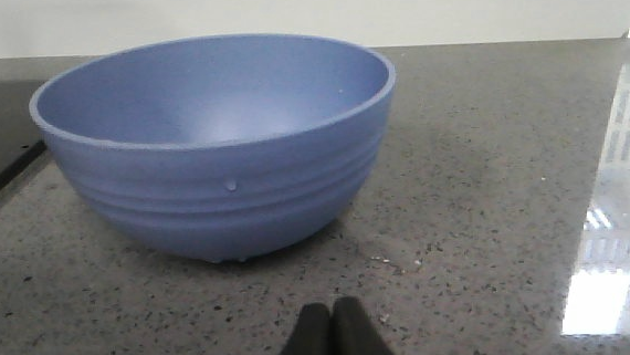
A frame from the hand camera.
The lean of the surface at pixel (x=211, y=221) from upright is 17°.
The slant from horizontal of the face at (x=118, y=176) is 80°.
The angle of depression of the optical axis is 28°.
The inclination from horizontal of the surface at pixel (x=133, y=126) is 80°.
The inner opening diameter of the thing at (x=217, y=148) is 0.147 metres.
